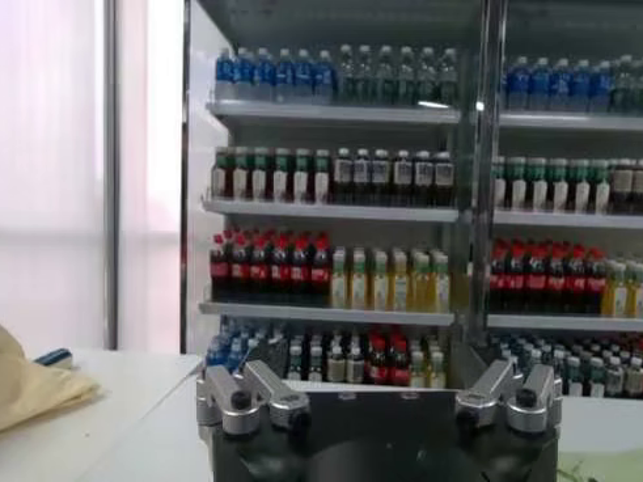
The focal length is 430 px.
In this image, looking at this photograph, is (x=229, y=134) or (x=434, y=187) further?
(x=229, y=134)

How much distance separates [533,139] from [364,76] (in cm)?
73.4

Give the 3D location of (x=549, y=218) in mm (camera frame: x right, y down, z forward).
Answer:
(790, -79, 1452)

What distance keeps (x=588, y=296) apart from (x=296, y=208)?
107.8cm

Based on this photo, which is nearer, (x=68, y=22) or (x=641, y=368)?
(x=641, y=368)

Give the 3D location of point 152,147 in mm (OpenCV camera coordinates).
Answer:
(-854, -474, 2240)

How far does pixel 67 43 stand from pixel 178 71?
54.4 cm

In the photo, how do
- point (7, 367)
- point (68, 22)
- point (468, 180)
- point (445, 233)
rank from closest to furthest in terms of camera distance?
point (7, 367) < point (468, 180) < point (445, 233) < point (68, 22)

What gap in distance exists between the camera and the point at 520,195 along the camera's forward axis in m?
1.493

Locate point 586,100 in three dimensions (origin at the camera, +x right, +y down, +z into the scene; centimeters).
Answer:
(94.7, -50.3, 149.4)

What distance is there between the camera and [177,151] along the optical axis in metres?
2.225

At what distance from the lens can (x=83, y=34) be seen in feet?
7.095

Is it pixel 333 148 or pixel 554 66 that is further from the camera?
pixel 333 148

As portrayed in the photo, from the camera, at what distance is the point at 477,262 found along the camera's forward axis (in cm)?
137.5

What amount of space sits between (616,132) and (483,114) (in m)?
0.593

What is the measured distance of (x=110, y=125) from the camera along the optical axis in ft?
7.166

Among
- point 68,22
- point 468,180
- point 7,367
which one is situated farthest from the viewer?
point 68,22

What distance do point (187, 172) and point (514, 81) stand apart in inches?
46.07

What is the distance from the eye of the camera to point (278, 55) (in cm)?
162.6

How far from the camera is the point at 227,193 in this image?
156.9 centimetres

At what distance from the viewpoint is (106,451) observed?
1.646ft

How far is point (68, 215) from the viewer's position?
2240mm

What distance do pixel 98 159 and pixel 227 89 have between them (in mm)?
1007
